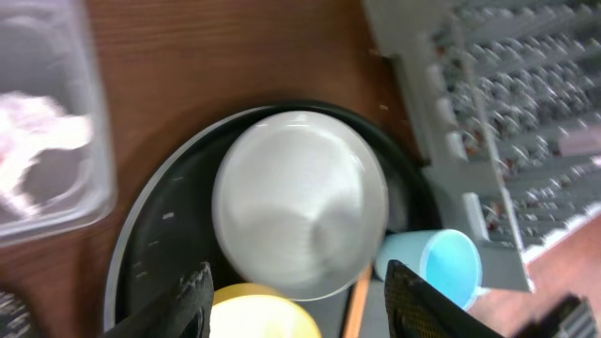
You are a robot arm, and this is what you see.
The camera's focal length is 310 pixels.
1. Aligning with the yellow bowl at (x=254, y=314). Lateral correction? Vertical correction?
Approximately 0.039 m to the left and 0.152 m down.
2. How far ahead, along the approach direction, is the yellow bowl at (x=254, y=314) from the gripper fingers?
Around 0.107 m forward.
